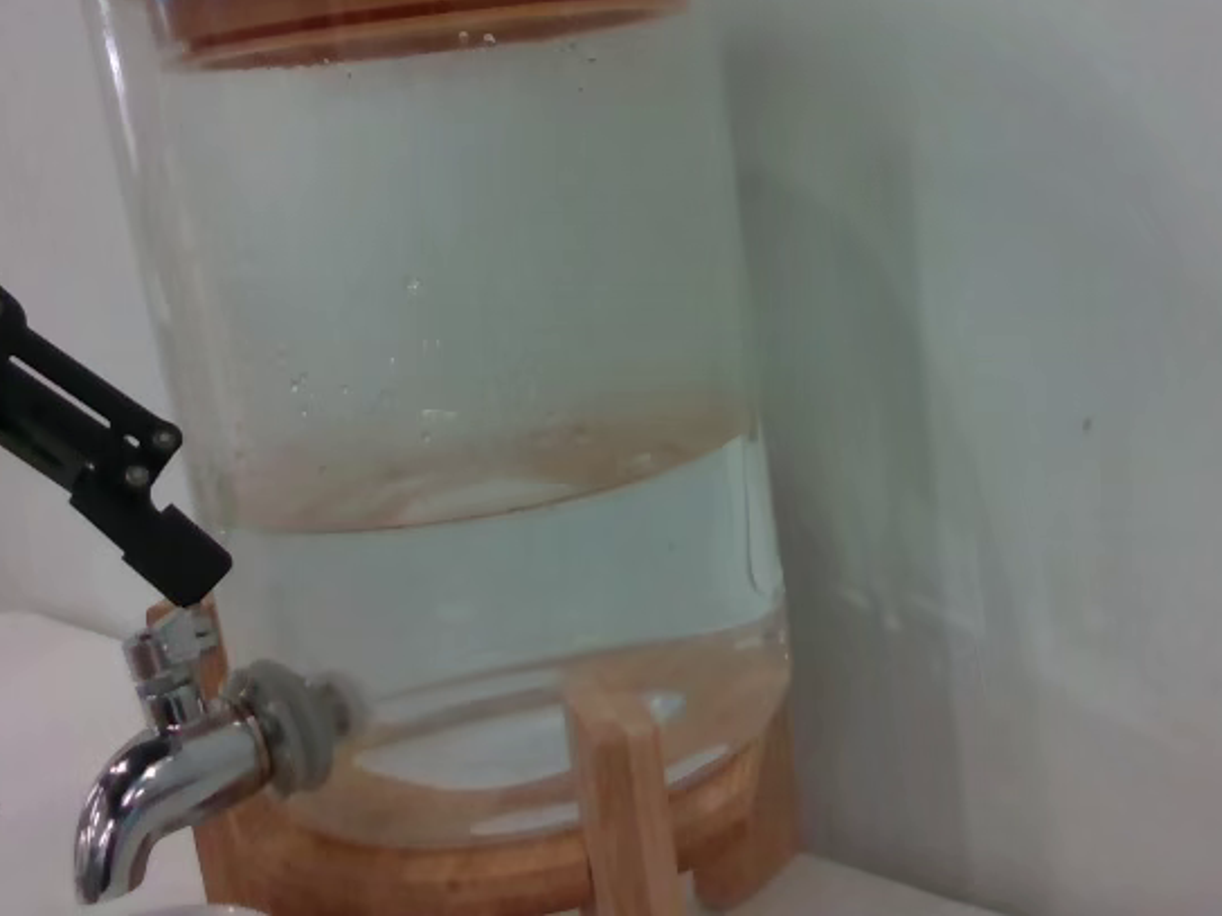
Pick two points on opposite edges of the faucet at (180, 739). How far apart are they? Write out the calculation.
Real size ≈ 4.4 cm
Edges: (126, 641), (219, 810)
Size in pixels = √((219 - 126)² + (810 - 641)²) = 193 px
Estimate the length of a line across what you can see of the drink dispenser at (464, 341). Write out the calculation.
Real size ≈ 14.2 cm
Edges: (165, 368), (746, 317)
Size in pixels = √((746 - 165)² + (368 - 317)²) = 583 px
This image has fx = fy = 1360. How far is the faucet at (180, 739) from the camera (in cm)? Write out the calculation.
Depth = focal length · real size / size in pixels = 1360 · 4.4 / 193 = 31.0 cm
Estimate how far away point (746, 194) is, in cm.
44.5
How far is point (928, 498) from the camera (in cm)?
43.0
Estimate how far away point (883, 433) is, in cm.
43.5
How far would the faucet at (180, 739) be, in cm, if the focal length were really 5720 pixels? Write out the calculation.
Depth = focal length · real size / size in pixels = 5720 · 4.4 / 193 = 130.4 cm
